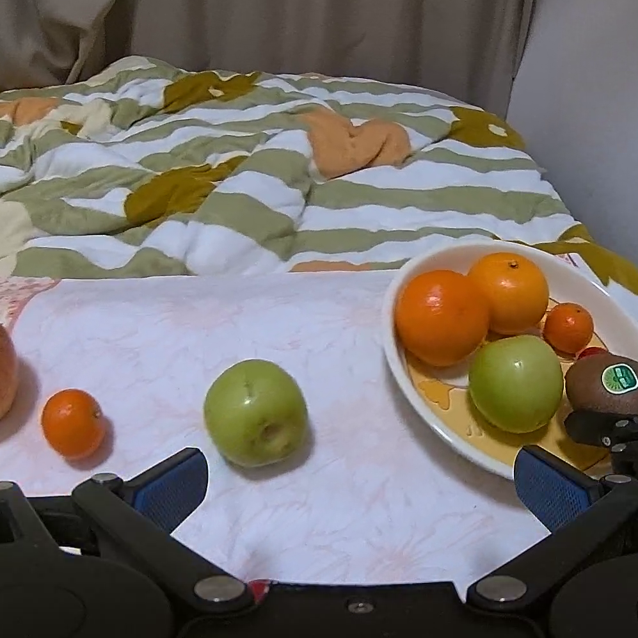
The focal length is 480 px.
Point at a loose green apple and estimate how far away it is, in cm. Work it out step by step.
Position in the image: (255, 412)
Edges: (240, 362), (269, 464)
Size in pixels = sqrt((269 - 240)**2 + (464 - 362)**2) = 106 px
Actual size ~ 5.2 cm
Depth = focal length * actual size / size in pixels = 480 * 5.2 / 106 = 23.5 cm
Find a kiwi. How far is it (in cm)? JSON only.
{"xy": [614, 386], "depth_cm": 23.3}
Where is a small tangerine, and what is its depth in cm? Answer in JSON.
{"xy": [73, 422], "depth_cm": 21.0}
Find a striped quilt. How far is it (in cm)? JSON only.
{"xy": [208, 178], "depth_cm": 69.4}
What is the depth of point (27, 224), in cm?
57.8
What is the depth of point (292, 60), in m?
1.184
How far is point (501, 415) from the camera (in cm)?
25.2
